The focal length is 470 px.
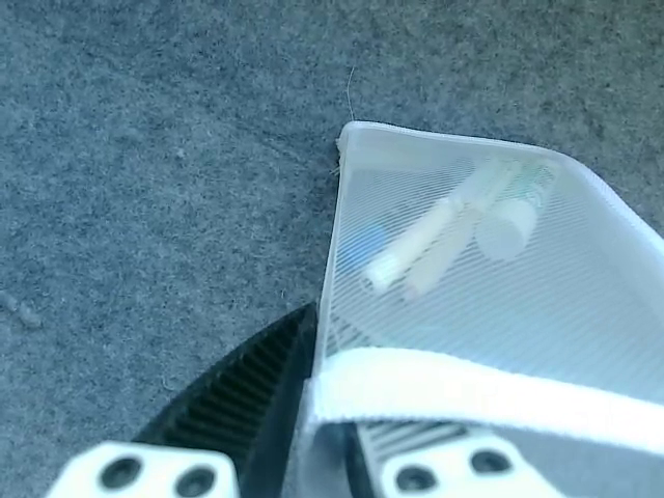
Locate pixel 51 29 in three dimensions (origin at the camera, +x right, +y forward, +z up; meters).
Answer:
(-0.156, 0.259, 0.120)

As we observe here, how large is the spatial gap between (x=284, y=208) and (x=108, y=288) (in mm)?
106

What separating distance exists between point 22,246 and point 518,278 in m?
0.26

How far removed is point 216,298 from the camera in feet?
0.85

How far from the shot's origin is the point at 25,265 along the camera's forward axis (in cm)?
25.7

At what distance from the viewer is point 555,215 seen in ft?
0.79

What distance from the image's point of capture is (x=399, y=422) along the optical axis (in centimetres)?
8.8

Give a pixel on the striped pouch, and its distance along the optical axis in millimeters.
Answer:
[519,312], 218 millimeters

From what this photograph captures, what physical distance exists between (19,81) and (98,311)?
0.441 feet

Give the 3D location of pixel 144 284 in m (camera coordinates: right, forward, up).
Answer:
(-0.104, 0.258, -0.021)

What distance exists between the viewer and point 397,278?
0.23 metres

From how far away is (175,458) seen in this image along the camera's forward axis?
0.07 metres

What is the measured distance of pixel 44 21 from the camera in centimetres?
25.9

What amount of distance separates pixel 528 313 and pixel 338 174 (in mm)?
121

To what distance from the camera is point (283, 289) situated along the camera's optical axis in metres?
0.26
